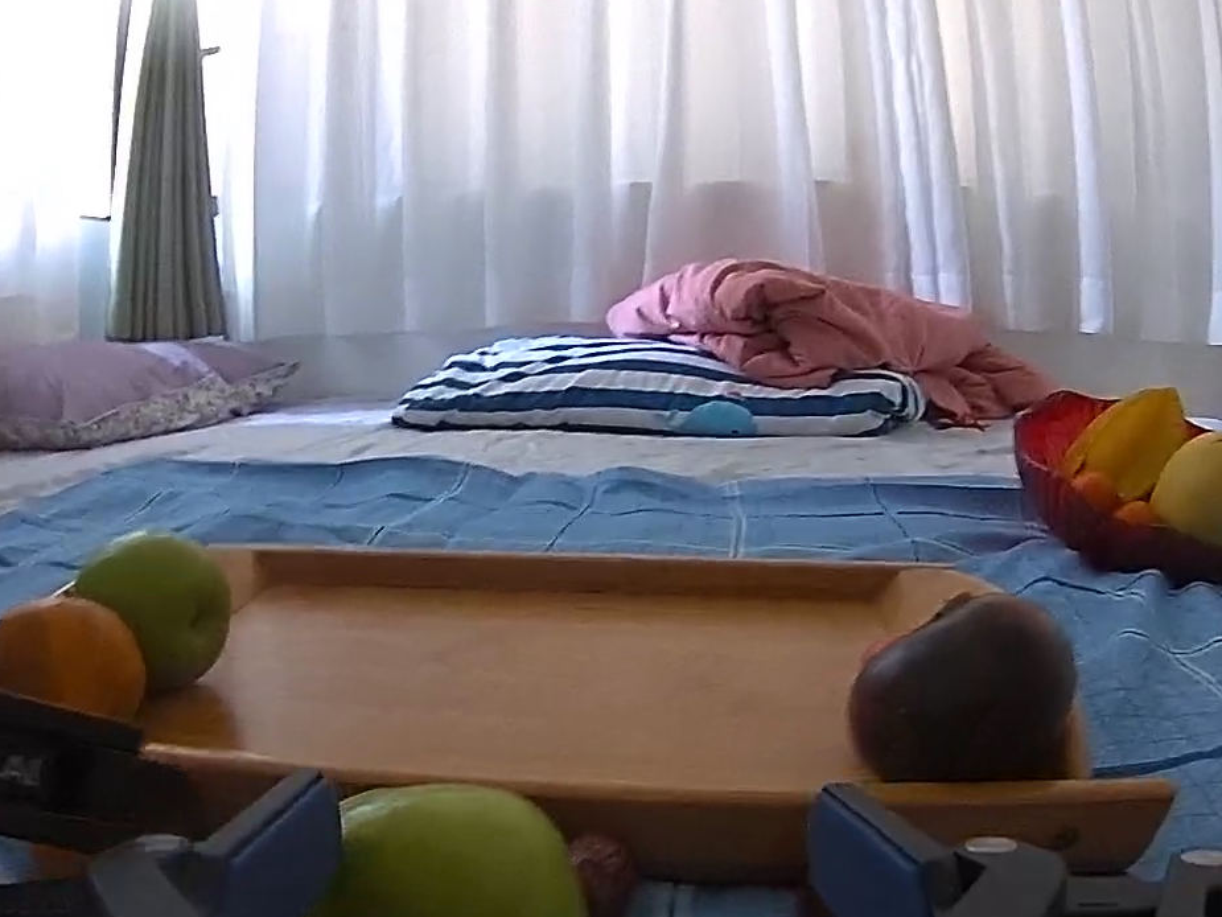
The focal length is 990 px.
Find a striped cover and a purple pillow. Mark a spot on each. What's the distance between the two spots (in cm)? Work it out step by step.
Striped cover: at (519, 381), depth: about 134.1 cm
Purple pillow: at (64, 393), depth: about 131.4 cm
Offset in the image plane: about 68.3 cm
Depth offset = 134.1 - 131.4 = 2.7 cm
Total distance = sqrt(offset in the image plane^2 + depth offset^2) = sqrt(68.3^2 + 2.7^2) = 68.4 cm
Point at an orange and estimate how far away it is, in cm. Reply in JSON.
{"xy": [64, 649], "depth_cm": 26.3}
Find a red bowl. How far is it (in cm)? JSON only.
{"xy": [1106, 542], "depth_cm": 54.4}
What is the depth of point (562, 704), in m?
0.34
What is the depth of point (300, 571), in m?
0.49
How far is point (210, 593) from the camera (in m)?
0.34
